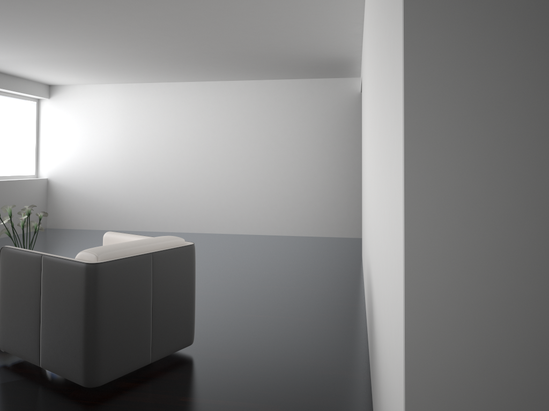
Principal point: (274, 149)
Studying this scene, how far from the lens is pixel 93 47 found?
551 cm

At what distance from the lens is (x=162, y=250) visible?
2682mm

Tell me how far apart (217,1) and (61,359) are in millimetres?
2820

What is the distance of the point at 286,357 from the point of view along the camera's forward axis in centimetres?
281

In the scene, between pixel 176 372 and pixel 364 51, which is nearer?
pixel 176 372

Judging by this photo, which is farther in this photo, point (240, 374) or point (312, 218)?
point (312, 218)

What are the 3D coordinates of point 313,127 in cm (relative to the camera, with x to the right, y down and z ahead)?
(62, -35, 747)

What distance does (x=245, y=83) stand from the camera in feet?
25.2

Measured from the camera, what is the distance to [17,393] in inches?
92.8

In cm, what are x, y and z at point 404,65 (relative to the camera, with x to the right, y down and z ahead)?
(23, -15, 82)

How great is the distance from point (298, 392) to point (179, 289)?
34.9 inches

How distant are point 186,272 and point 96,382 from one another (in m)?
0.74

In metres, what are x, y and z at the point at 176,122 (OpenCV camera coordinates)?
(-1.63, -0.44, 7.86)

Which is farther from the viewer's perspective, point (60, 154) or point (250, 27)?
point (60, 154)

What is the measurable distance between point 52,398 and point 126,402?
14.8 inches

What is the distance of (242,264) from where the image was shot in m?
5.39

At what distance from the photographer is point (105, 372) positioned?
2.36 metres

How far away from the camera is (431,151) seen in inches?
32.0

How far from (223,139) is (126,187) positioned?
187cm

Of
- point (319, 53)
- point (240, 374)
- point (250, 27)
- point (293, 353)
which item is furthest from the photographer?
point (319, 53)

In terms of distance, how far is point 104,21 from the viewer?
14.7ft

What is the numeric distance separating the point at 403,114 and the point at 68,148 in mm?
8283

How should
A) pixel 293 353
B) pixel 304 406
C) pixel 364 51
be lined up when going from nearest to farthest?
pixel 304 406 < pixel 293 353 < pixel 364 51
